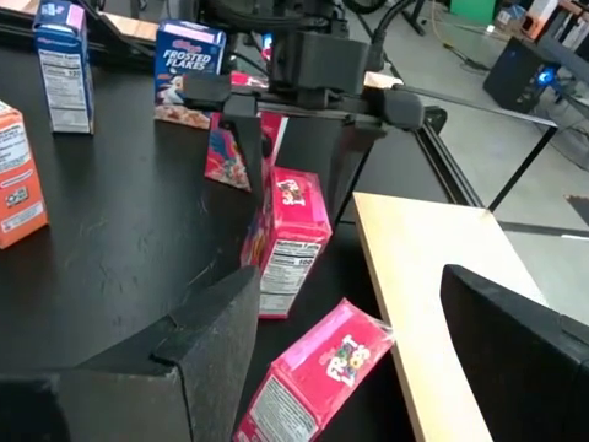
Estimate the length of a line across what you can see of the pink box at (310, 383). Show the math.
True size ~ 4.1 cm
Edge pixels: (278, 357), (339, 407)
Apparent size = sqrt((339 - 278)**2 + (407 - 357)**2) = 79 px
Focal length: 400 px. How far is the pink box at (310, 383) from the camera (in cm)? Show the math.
Distance = focal length * true size / apparent size = 400 * 4.1 / 79 = 20.8 cm
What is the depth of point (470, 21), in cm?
462.6
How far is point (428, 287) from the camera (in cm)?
39.4
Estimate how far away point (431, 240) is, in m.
0.449
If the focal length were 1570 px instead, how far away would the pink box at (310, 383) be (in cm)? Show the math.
Distance = focal length * true size / apparent size = 1570 * 4.1 / 79 = 81.5 cm
